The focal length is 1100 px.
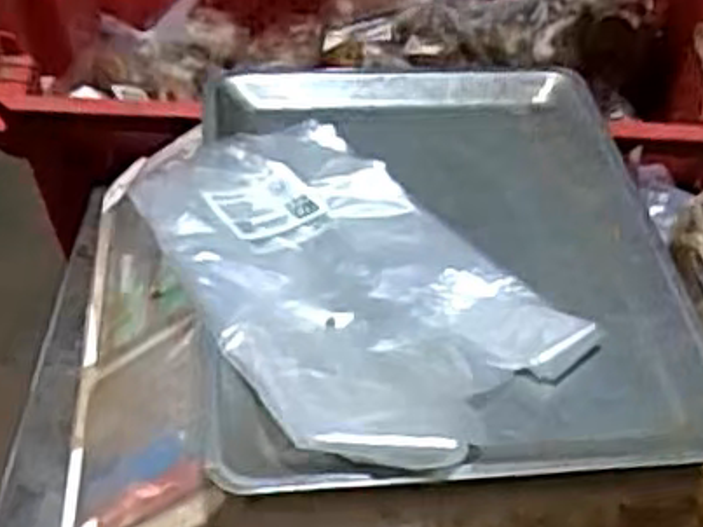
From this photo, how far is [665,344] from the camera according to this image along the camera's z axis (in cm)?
54.5

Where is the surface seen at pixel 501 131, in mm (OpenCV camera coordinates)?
(95, -83, 702)

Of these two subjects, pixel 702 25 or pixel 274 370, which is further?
pixel 702 25

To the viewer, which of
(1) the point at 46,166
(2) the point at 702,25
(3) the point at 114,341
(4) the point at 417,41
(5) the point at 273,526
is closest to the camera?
(5) the point at 273,526

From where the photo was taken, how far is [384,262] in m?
0.589

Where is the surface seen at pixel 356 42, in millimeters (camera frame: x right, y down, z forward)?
(6, -207, 1056)

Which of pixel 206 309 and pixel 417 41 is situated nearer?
pixel 206 309

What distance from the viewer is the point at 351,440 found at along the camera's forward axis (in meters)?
0.458

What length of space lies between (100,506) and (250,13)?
768mm

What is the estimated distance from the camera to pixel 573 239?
24.08 inches

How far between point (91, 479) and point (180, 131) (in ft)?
0.926

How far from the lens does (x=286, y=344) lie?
0.516 m

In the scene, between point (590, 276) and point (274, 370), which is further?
point (590, 276)

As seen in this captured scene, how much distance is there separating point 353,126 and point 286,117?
0.041 meters

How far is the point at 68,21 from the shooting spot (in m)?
0.960

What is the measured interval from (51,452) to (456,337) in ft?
0.786

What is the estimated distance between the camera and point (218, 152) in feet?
2.095

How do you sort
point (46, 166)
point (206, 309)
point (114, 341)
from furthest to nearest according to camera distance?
point (46, 166), point (114, 341), point (206, 309)

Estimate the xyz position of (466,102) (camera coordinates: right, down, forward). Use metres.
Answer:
(0.075, -0.104, 0.721)

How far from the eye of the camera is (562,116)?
70.8 cm

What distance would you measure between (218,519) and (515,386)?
0.152 metres

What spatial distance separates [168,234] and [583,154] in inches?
9.99

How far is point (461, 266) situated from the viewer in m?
0.590
